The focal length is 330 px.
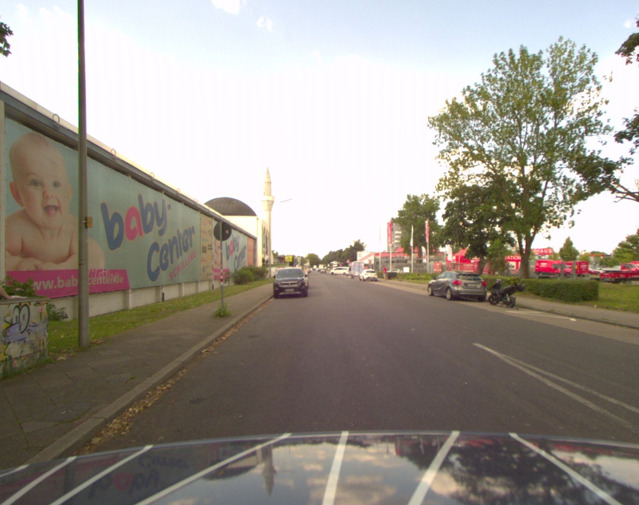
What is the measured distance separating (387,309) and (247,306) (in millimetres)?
5924

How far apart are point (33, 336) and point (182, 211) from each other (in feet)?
72.1

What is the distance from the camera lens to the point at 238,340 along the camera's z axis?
314 inches

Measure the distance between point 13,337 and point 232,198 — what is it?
71463 mm

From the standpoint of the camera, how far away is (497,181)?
93.1 ft

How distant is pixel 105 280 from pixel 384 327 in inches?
545

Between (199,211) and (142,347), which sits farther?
(199,211)

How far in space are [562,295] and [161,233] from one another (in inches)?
882

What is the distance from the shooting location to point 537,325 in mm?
9102

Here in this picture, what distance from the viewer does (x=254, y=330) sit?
360 inches

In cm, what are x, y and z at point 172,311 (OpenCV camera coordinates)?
(-544, 225, 1274)

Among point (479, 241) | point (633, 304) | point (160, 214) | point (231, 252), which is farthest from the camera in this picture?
point (231, 252)

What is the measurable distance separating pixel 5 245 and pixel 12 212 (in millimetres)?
1135

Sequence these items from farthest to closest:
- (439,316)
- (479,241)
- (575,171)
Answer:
(479,241), (575,171), (439,316)

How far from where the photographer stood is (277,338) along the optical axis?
25.8ft

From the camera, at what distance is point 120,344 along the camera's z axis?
7.14 m

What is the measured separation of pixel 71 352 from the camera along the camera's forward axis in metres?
6.52

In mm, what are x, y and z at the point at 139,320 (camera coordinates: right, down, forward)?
(-5836, 2256, 11162)

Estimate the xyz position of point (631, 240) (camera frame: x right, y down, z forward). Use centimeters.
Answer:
(3419, -135, 3294)

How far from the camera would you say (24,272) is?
11.9m

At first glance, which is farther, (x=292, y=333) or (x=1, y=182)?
(x=1, y=182)

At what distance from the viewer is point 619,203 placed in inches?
797

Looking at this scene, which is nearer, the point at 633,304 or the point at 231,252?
the point at 633,304
